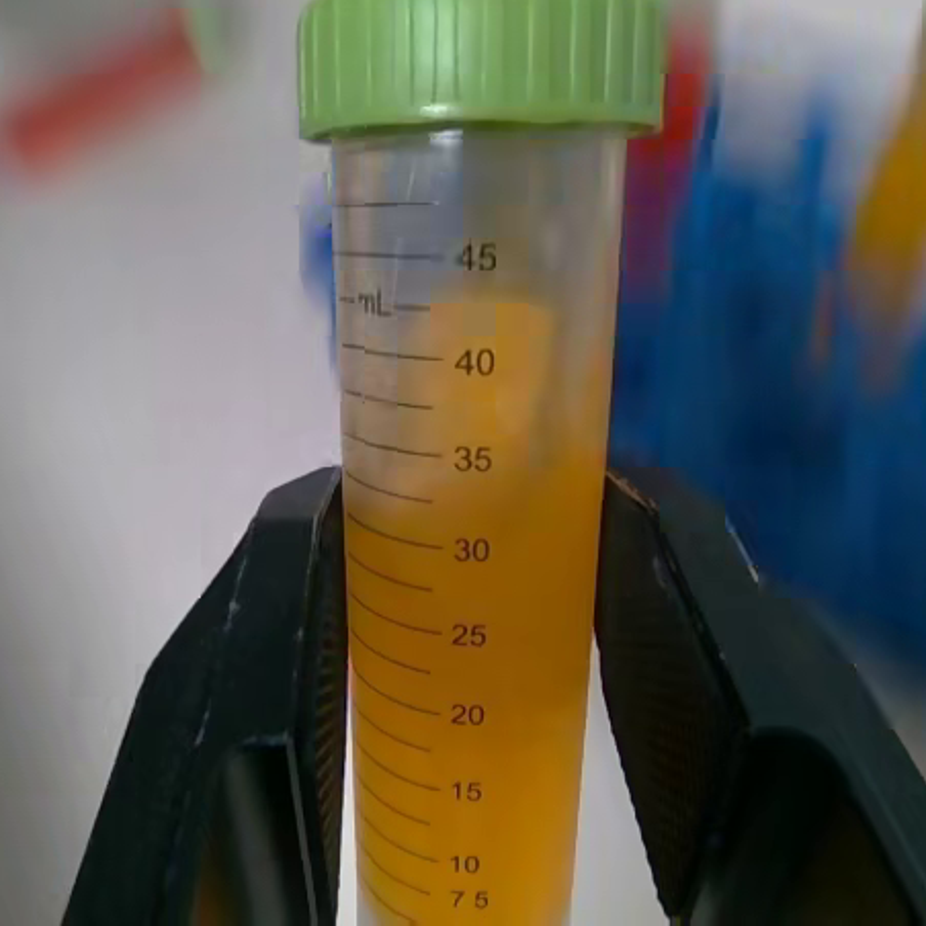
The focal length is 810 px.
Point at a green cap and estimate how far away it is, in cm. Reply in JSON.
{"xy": [494, 39], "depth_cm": 6.6}
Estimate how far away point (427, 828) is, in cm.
9.1
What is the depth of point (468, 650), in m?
0.082
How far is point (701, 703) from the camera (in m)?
0.061
